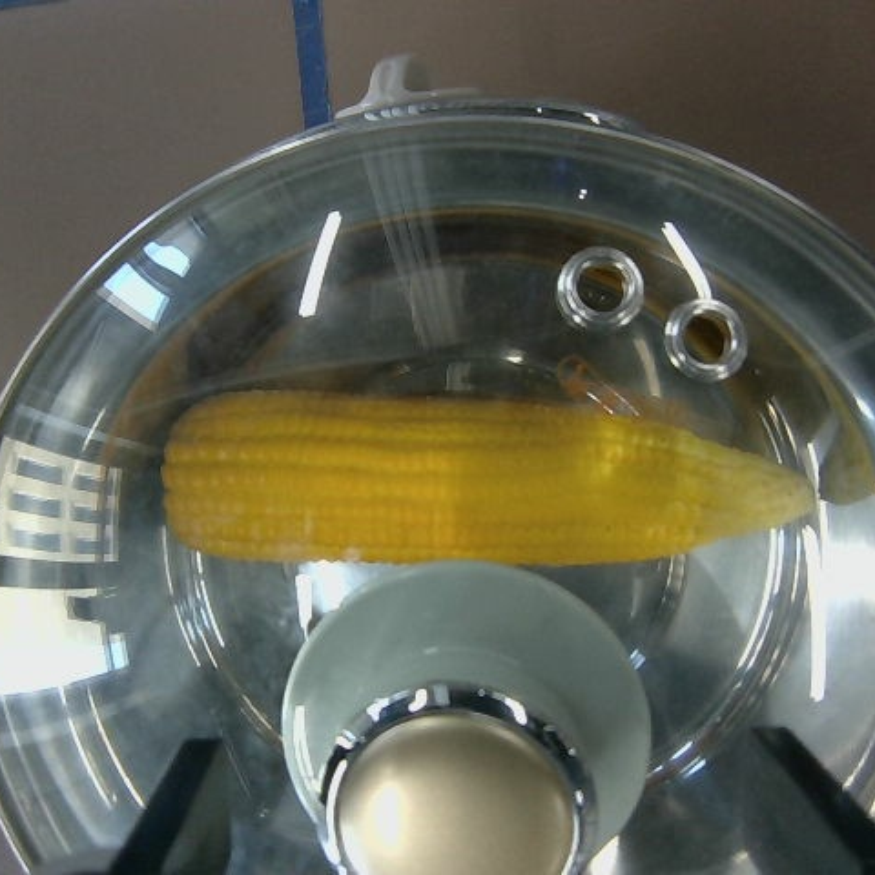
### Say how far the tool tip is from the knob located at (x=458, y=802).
3.3 cm.

